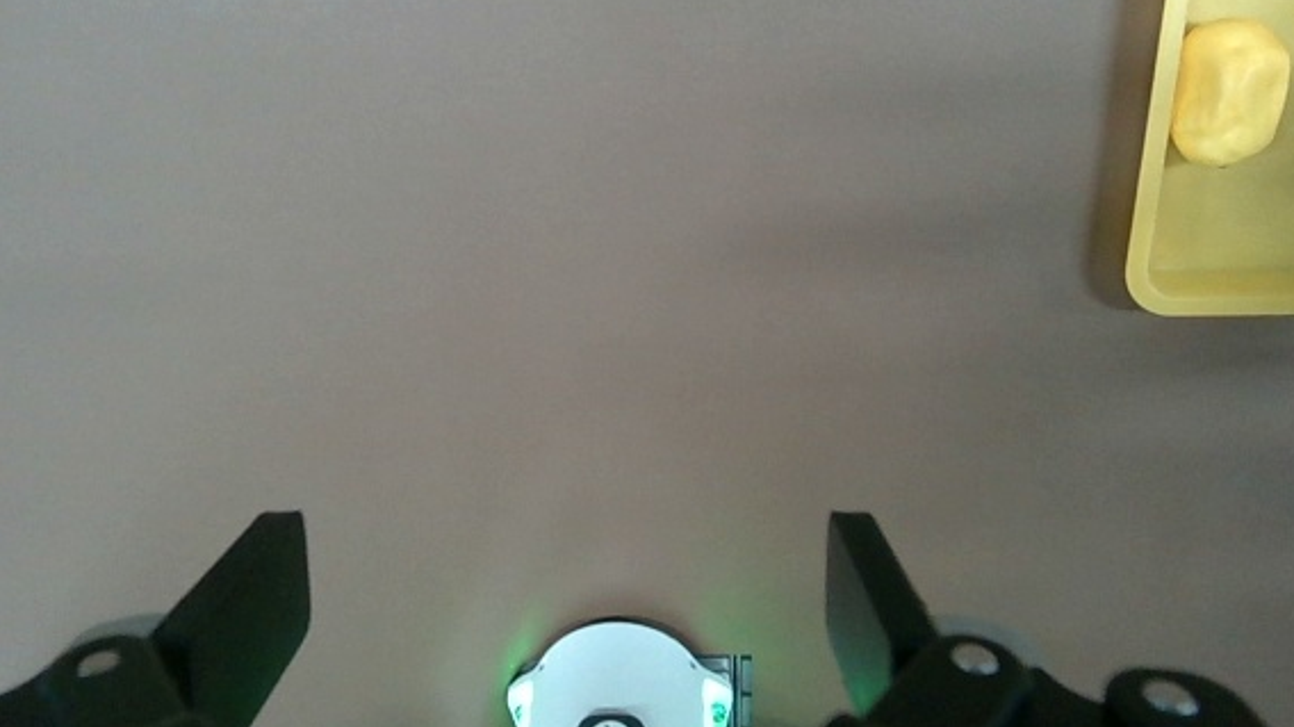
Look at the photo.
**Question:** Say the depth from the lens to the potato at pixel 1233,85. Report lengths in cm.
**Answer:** 53.0 centimetres.

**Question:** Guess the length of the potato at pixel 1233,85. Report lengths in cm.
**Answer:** 9.0 centimetres.

